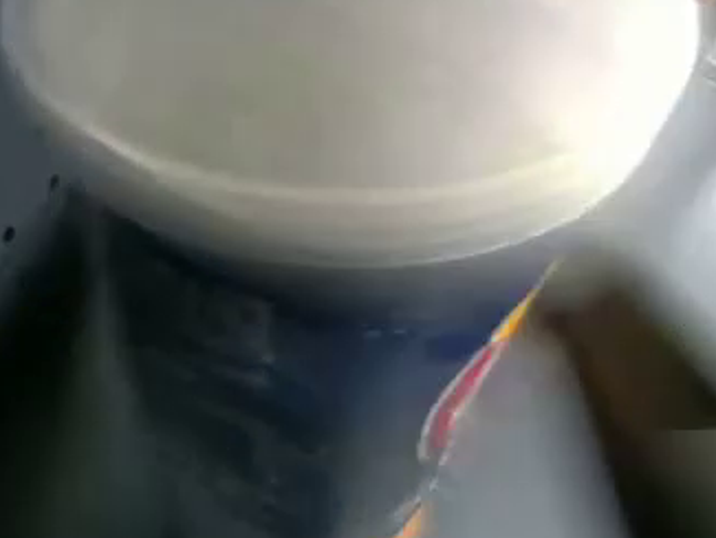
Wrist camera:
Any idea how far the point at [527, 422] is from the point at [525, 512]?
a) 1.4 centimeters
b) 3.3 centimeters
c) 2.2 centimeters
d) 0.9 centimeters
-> b)
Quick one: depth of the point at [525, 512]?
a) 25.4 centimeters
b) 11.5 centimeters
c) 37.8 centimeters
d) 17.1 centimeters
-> a)
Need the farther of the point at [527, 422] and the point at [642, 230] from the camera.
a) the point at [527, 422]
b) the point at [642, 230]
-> b)
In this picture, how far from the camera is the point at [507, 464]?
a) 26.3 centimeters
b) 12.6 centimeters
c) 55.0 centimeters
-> a)
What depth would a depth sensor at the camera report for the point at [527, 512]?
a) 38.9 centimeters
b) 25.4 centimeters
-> b)
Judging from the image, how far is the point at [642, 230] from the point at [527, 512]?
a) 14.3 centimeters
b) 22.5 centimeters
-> a)
